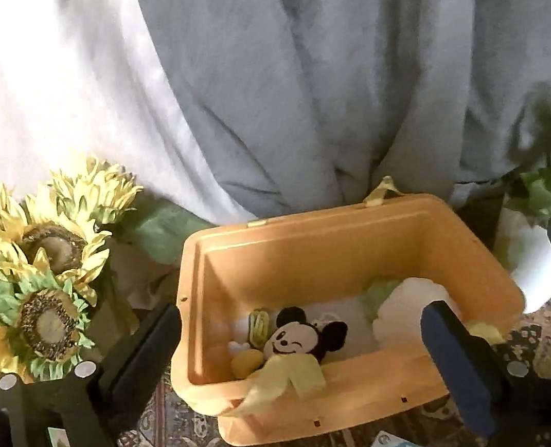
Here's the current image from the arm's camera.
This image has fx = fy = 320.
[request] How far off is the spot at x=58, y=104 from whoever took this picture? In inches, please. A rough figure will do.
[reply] 10
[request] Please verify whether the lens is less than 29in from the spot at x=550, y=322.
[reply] yep
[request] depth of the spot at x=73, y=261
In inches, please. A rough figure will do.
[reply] 8
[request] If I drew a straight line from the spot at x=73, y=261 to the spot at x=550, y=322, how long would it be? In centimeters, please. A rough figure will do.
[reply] 57
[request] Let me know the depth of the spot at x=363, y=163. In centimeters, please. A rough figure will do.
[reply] 36
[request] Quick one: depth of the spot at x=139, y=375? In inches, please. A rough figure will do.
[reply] 3
